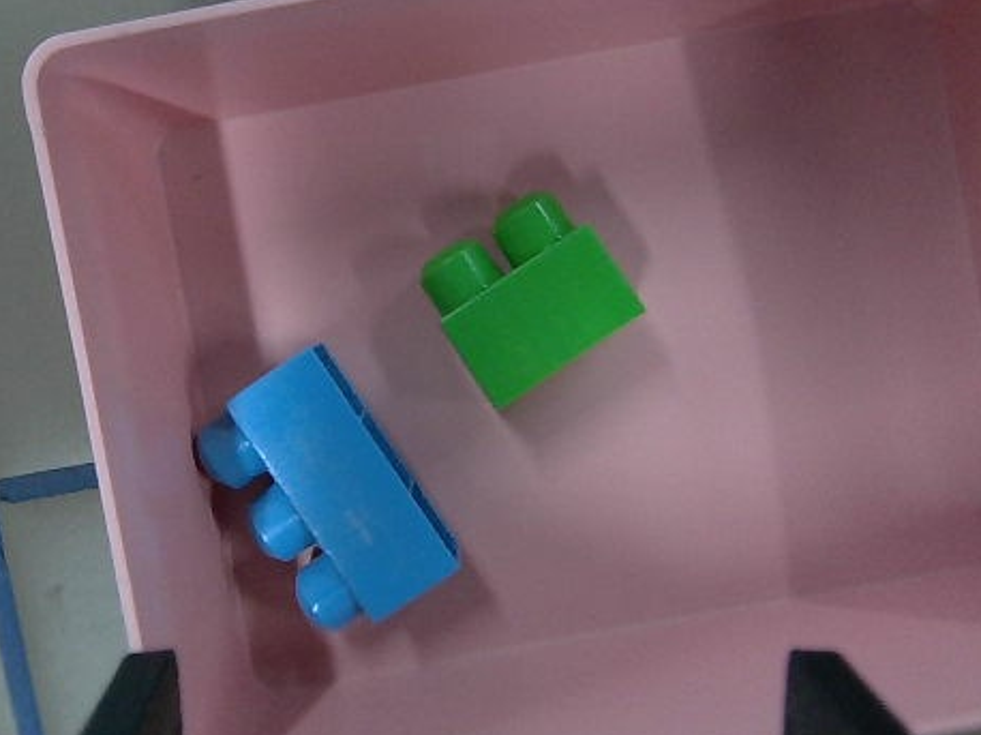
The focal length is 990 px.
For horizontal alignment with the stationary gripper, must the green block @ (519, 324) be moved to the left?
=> yes
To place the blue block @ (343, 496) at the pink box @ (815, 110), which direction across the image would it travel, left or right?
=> right
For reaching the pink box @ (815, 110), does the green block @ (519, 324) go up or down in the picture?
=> up
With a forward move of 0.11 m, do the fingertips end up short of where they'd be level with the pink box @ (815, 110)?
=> yes
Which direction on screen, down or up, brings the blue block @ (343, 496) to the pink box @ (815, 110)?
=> up
